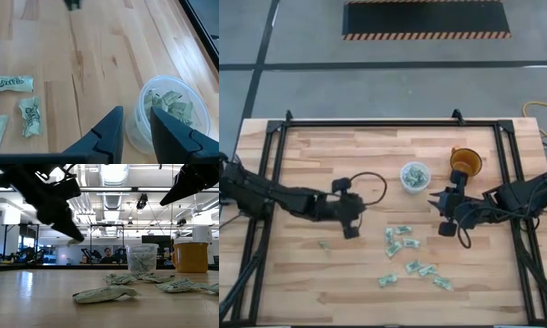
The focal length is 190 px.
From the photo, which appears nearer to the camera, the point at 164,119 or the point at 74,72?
the point at 164,119

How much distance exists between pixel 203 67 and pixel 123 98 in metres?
0.24

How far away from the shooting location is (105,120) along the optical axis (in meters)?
0.09

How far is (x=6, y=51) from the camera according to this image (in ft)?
0.99

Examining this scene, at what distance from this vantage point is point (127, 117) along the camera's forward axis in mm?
307

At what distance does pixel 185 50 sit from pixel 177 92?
0.23m

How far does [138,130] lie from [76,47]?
0.19 metres

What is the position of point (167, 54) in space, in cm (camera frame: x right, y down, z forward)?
(13.2, -6.3, 42.3)

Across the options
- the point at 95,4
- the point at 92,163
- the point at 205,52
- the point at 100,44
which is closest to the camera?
the point at 92,163

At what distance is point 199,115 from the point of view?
254 millimetres

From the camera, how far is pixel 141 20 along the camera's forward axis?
0.46 metres

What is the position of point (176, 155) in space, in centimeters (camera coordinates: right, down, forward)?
(2.5, 2.7, 6.7)

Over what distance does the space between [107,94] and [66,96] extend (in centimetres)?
6.8

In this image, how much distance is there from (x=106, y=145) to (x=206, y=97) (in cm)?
38.8

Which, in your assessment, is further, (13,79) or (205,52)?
(205,52)

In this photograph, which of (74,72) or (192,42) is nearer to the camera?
(74,72)

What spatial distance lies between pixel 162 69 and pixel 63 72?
0.20 m

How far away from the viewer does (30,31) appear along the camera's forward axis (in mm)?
335

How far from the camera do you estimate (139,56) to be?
1.279ft

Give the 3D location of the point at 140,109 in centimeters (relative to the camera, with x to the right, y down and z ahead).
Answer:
(3.8, 3.3, 22.3)

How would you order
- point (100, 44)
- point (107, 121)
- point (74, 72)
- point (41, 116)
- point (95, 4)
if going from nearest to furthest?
point (107, 121)
point (41, 116)
point (74, 72)
point (100, 44)
point (95, 4)

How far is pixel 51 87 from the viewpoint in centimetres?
29.3

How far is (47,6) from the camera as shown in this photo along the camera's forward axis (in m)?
0.38
